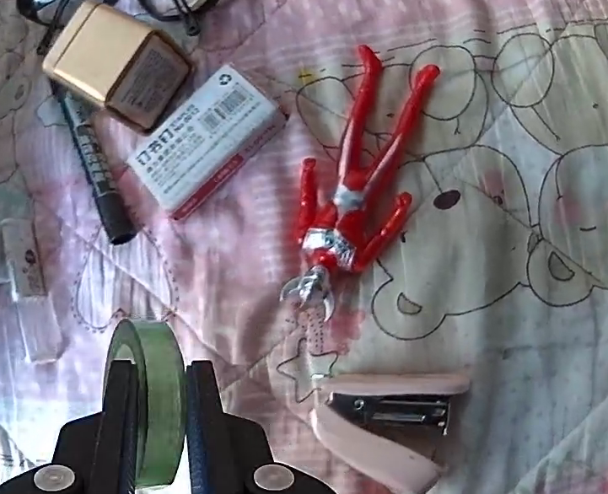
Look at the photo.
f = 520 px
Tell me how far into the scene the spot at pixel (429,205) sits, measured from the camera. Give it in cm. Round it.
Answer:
approximately 22 cm
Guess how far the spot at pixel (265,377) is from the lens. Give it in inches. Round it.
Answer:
approximately 9 in
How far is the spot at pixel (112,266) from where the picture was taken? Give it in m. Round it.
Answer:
approximately 0.25 m
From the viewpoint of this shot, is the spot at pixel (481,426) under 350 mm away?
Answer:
yes
